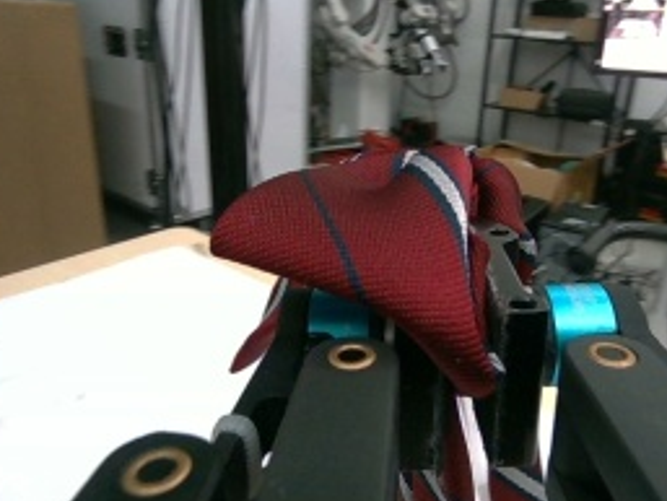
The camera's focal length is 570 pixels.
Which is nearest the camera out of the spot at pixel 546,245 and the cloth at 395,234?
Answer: I'd say the cloth at 395,234.
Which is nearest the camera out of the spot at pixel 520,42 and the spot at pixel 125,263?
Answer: I'd say the spot at pixel 125,263.
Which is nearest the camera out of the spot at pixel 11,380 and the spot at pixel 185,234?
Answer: I'd say the spot at pixel 11,380.
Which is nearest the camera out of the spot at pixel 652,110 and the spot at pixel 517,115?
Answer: I'd say the spot at pixel 652,110.
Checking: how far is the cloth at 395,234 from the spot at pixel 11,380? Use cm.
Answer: roughly 45.4 cm
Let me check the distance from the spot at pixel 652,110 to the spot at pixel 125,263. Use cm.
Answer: Estimated: 274.6 cm.
